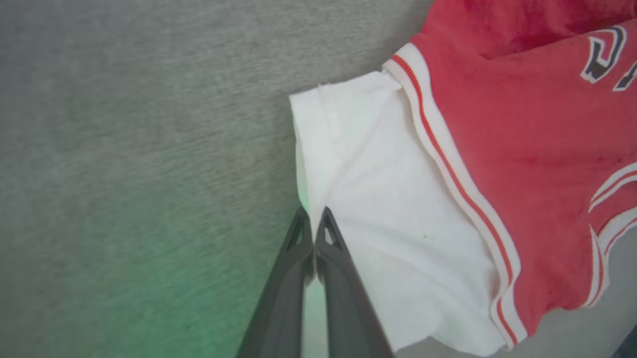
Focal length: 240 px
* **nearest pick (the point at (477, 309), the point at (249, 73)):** The point at (249, 73).
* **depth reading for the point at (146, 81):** 0.11 m.
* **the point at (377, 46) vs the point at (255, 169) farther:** The point at (377, 46).
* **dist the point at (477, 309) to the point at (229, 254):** 0.15 m.
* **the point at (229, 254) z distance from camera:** 0.11 m.
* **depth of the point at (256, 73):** 0.12 m.
